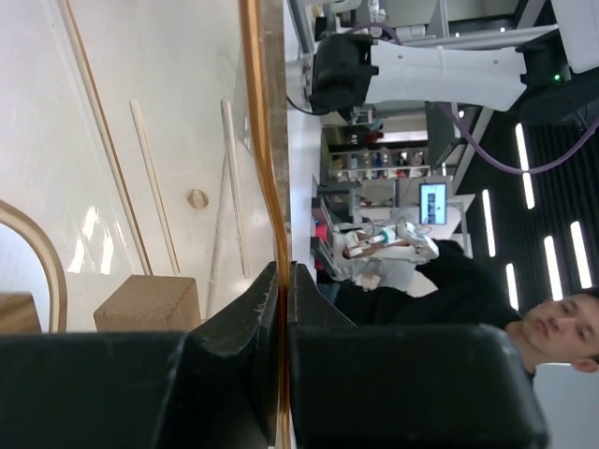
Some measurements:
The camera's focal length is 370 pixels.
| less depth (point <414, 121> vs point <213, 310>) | point <213, 310> |
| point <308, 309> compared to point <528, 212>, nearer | point <308, 309> |
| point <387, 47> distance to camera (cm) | 45.5 |
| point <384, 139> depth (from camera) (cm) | 455.6 |
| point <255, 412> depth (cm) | 6.3 |
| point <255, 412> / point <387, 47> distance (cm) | 48.1 |
